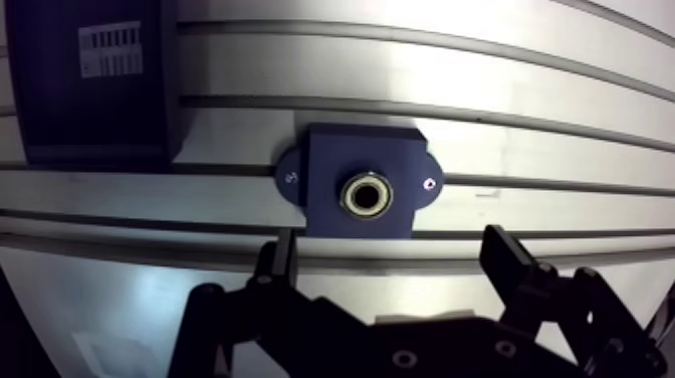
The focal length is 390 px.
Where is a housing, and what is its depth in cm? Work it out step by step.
Pixel: (331, 206)
Opposite edges: (274, 178), (442, 184)
Span in the image = √((442 - 274)² + (184 - 178)²) = 168 px
Physical span ≈ 11.8 cm
Depth = focal length · physical span / span in the image = 390 · 11.8 / 168 = 27.4 cm
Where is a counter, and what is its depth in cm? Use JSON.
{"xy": [521, 79], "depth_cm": 24.1}
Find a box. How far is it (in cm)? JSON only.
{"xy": [89, 100], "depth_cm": 23.1}
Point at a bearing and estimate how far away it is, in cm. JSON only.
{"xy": [367, 194], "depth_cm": 24.9}
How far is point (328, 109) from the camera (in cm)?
25.2
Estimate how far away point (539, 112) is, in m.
0.252
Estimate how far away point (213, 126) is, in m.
0.253
